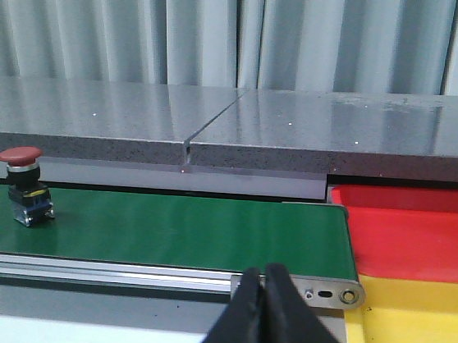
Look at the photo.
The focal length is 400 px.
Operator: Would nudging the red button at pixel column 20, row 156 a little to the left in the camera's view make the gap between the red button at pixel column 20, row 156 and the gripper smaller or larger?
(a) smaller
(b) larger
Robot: b
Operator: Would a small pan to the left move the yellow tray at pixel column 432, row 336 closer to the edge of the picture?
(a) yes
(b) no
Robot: a
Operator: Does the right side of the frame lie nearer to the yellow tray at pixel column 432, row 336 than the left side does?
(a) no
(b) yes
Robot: b
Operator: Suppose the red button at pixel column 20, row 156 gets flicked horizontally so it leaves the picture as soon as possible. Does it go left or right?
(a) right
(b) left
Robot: b
